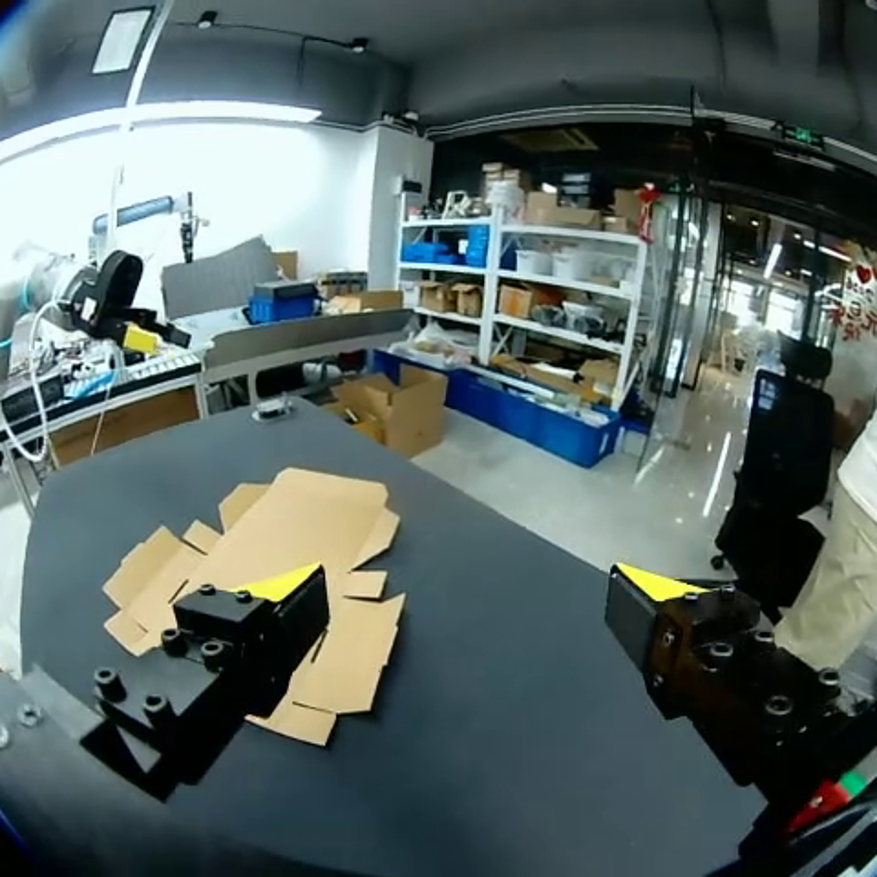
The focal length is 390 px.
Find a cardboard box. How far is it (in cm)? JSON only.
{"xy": [408, 410], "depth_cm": 203.9}
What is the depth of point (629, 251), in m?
2.20
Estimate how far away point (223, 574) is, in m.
0.37
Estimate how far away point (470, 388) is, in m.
2.70
